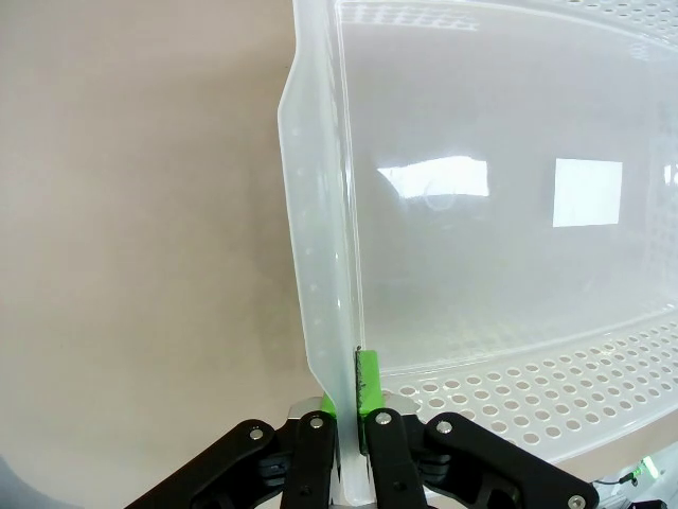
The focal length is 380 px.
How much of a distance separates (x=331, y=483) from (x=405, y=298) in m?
0.135

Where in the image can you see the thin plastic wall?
(318, 265)

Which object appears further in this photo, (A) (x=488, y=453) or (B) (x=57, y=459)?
(B) (x=57, y=459)

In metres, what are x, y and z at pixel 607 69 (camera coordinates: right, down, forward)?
(0.167, -0.117, 0.167)

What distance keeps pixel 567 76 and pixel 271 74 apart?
0.527ft

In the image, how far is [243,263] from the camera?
18.8cm

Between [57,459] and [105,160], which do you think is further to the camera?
[57,459]

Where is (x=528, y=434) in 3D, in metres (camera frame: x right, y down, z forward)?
(0.098, 0.086, 0.161)

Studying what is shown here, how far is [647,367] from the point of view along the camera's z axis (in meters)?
0.184

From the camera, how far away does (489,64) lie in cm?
16.5

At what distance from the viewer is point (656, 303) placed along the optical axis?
0.225m

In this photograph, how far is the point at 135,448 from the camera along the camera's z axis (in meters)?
0.219

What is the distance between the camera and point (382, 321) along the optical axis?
20.7 cm

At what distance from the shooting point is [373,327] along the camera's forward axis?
0.679 ft

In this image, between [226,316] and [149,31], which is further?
[226,316]

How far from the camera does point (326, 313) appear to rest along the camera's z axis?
10.8 centimetres

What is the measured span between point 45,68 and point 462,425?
23.5cm

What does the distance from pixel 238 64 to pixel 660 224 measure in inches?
11.46
